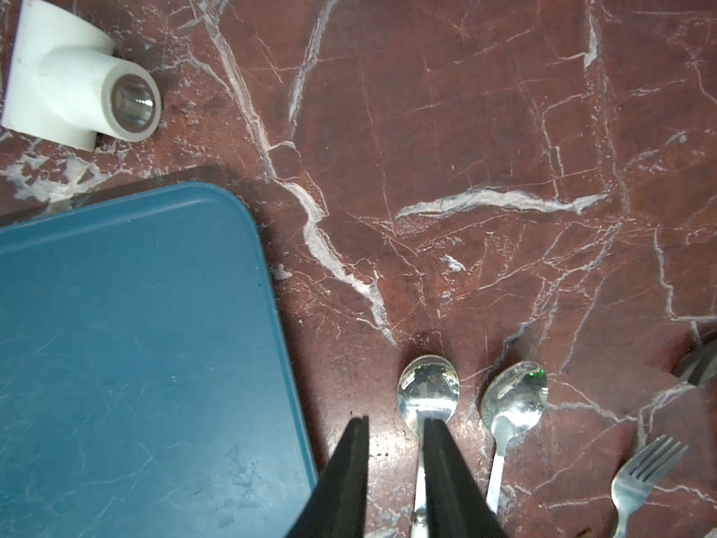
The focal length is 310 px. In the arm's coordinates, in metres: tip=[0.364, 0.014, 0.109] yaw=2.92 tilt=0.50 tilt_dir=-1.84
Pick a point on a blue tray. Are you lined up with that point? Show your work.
Blue tray: at (134, 428)
Spot straight below the gripper: (392, 353)
Gap right in the picture ≈ -0.152 m
Gap up in the picture ≈ -0.040 m
Picture right, in the arm's axes = (cos(yaw), sin(yaw)) = (cos(2.92), sin(2.92)) = (-0.976, 0.220)
Picture up, in the arm's axes = (-sin(yaw), cos(yaw)) = (-0.220, -0.976)
Move = gap right × picture right + gap up × picture up = -0.152 × (-0.976, 0.220) + (-0.040) × (-0.220, -0.976) = (0.157, 0.006) m
Goal = tip + move = (0.364, 0.014) + (0.157, 0.006) = (0.521, 0.020) m
Length of the move = √(0.157² + 0.006²) = 0.157 m
Lined up (within 0.02 m)? 0.157 ≥ 0.02, so no
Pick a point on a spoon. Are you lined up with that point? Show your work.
Spoon: at (430, 379)
Spot straight below the gripper: (392, 353)
Gap right in the picture ≈ 0.021 m
Gap up in the picture ≈ -0.007 m
Picture right, in the arm's axes = (cos(yaw), sin(yaw)) = (cos(2.92), sin(2.92)) = (-0.976, 0.220)
Picture up, in the arm's axes = (-sin(yaw), cos(yaw)) = (-0.220, -0.976)
Move = gap right × picture right + gap up × picture up = 0.021 × (-0.976, 0.220) + (-0.007) × (-0.220, -0.976) = (-0.019, 0.011) m
Goal = tip + move = (0.364, 0.014) + (-0.019, 0.011) = (0.345, 0.025) m
Length of the move = √((-0.019)² + 0.011²) = 0.022 m
Lined up (within 0.02 m)? 0.022 ≥ 0.02, so no
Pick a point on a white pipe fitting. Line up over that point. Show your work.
White pipe fitting: at (76, 93)
Spot straight below the gripper: (392, 353)
Gap right in the picture ≈ -0.157 m
Gap up in the picture ≈ 0.127 m
Picture right, in the arm's axes = (cos(yaw), sin(yaw)) = (cos(2.92), sin(2.92)) = (-0.976, 0.220)
Picture up, in the arm's axes = (-sin(yaw), cos(yaw)) = (-0.220, -0.976)
Move = gap right × picture right + gap up × picture up = -0.157 × (-0.976, 0.220) + 0.127 × (-0.220, -0.976) = (0.125, -0.158) m
Goal = tip + move = (0.364, 0.014) + (0.125, -0.158) = (0.489, -0.144) m
Length of the move = √(0.125² + (-0.158)²) = 0.201 m
Already lined up (within 0.02 m)? 0.201 ≥ 0.02, so no
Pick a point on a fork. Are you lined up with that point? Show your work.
Fork: at (652, 462)
Spot straight below the gripper: (392, 353)
Gap right in the picture ≈ 0.161 m
Gap up in the picture ≈ -0.061 m
Picture right, in the arm's axes = (cos(yaw), sin(yaw)) = (cos(2.92), sin(2.92)) = (-0.976, 0.220)
Picture up, in the arm's axes = (-sin(yaw), cos(yaw)) = (-0.220, -0.976)
Move = gap right × picture right + gap up × picture up = 0.161 × (-0.976, 0.220) + (-0.061) × (-0.220, -0.976) = (-0.144, 0.095) m
Goal = tip + move = (0.364, 0.014) + (-0.144, 0.095) = (0.220, 0.109) m
Length of the move = √((-0.144)² + 0.095²) = 0.173 m
Lined up (within 0.02 m)? 0.173 ≥ 0.02, so no
